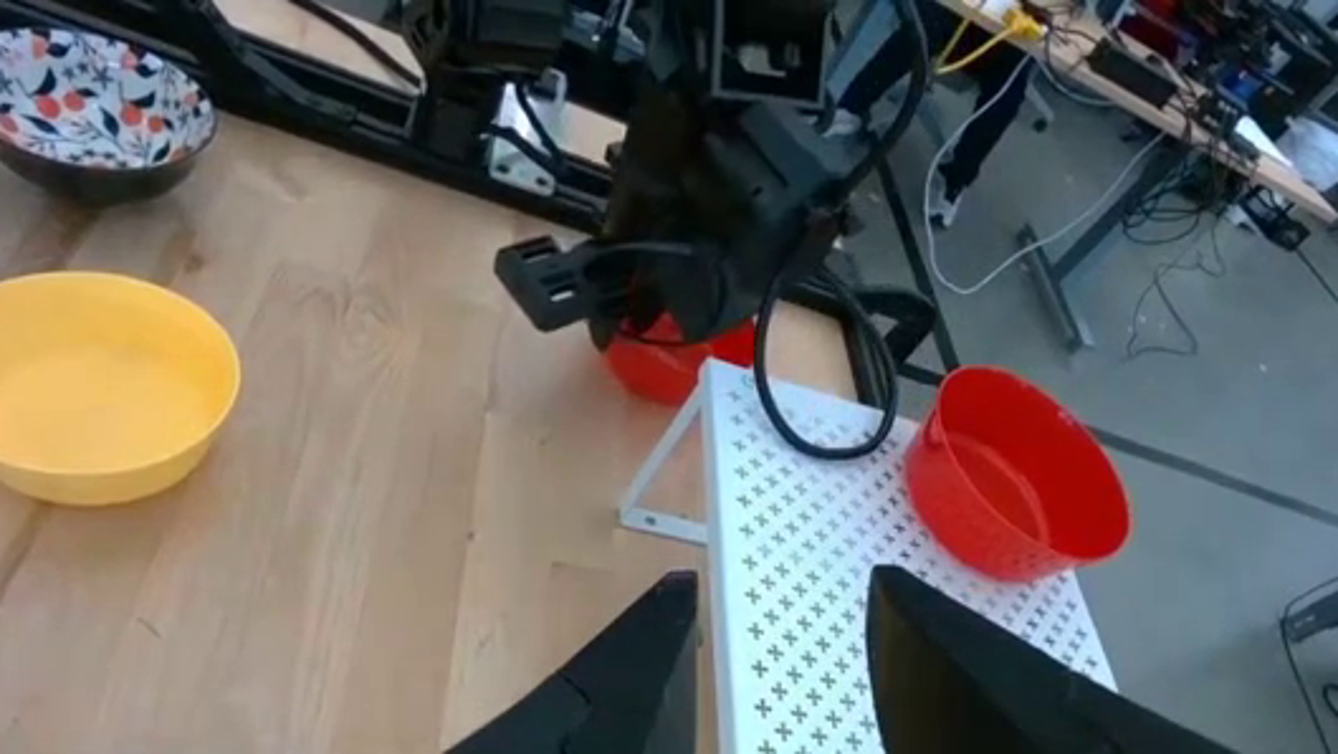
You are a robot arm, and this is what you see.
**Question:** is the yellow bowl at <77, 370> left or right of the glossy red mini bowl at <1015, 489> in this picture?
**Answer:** left

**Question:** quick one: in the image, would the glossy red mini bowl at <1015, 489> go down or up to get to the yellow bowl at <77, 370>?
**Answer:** up

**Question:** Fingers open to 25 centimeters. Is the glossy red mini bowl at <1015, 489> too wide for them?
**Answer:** no

